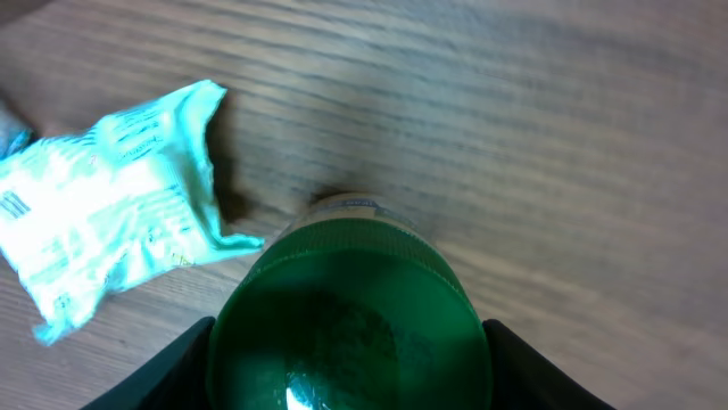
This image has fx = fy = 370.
(1) What's the distance from my viewpoint to the spot at [395, 52] in cm? Format: JSON
Solution: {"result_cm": 16.4}
(2) What is the distance between the spot at [536, 215] and the spot at [438, 354], measured point to point in cm? Format: JSON
Solution: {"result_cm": 12.8}
(3) Depth of the spot at [438, 354] from the viewer in cm? Format: JSON
Solution: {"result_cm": 7.5}
(4) What's the depth to the spot at [605, 212] in cm? Format: JSON
Solution: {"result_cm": 18.0}
